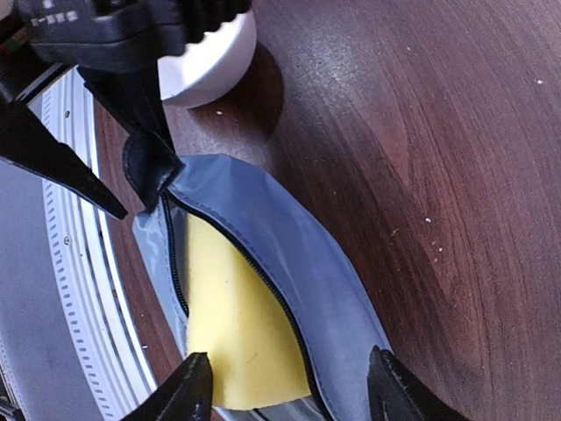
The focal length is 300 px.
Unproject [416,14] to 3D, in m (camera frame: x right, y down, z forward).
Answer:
(0.108, -0.158, 0.191)

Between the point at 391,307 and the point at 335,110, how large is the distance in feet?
0.477

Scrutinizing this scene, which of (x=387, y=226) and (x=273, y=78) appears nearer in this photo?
(x=387, y=226)

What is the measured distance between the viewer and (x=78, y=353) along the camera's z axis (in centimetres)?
27.7

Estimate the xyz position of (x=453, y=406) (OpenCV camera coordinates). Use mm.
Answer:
(128, 150, 166)

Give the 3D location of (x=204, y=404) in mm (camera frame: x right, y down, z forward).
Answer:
(-26, 64, 80)

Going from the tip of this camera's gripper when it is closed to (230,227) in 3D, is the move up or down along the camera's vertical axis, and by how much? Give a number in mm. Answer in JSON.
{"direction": "up", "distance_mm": 48}

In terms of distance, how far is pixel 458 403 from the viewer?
16.5 cm

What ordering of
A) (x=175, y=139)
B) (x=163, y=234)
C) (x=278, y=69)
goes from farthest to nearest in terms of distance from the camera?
(x=175, y=139), (x=278, y=69), (x=163, y=234)

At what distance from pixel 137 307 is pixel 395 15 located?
348 millimetres

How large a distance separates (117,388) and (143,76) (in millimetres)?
323

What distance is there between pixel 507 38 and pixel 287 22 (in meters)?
0.190

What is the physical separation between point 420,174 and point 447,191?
0.023 meters

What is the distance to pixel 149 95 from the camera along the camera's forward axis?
0.392 feet

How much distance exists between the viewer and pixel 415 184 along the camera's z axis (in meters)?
0.188

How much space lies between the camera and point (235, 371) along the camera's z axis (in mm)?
87

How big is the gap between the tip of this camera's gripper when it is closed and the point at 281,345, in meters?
0.009

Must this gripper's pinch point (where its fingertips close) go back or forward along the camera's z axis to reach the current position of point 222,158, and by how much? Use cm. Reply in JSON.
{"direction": "forward", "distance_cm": 4.3}

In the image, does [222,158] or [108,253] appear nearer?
[222,158]

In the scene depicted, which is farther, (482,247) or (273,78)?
(273,78)

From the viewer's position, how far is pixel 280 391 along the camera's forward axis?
3.56 inches

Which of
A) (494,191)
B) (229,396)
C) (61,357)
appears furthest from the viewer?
(61,357)

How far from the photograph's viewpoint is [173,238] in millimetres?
123

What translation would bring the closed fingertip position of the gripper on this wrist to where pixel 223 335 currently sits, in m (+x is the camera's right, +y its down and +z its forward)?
(-0.023, -0.011, 0.002)

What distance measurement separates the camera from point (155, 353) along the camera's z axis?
0.243 meters

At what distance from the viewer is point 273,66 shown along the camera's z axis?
224mm

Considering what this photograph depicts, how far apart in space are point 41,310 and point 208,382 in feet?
1.297
